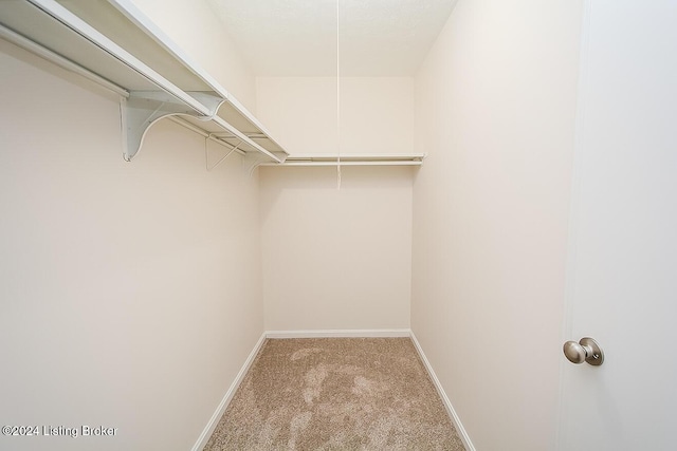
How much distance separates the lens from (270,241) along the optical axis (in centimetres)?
271

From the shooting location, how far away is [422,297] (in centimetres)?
235

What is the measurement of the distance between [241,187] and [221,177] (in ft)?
1.21

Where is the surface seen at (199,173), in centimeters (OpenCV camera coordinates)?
(-81, -30, 149)

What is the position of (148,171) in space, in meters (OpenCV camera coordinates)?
(-0.82, -0.23, 1.10)

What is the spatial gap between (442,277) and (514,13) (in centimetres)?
150

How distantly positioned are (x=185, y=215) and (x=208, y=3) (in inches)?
53.4

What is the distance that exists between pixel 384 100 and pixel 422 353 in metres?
2.50

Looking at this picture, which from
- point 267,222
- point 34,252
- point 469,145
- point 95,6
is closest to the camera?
point 95,6

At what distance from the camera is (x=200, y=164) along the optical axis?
1.50 m

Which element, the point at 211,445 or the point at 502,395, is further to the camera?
the point at 211,445

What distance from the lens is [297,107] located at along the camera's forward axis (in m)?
2.60

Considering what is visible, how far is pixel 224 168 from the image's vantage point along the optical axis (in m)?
1.82

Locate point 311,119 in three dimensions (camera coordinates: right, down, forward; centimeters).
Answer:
(-28, -109, 261)

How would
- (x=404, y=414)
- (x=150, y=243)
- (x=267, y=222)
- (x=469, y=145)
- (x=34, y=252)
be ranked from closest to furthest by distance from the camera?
1. (x=34, y=252)
2. (x=150, y=243)
3. (x=469, y=145)
4. (x=404, y=414)
5. (x=267, y=222)

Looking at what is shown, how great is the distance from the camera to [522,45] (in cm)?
100

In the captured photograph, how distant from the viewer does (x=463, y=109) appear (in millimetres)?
1505

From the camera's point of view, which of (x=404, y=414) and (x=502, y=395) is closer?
(x=502, y=395)

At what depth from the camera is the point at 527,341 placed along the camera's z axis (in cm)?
100

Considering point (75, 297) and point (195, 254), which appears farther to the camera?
point (195, 254)

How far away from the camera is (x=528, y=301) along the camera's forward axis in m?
0.99

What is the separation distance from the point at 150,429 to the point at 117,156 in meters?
1.16

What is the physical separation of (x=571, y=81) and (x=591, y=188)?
0.35m
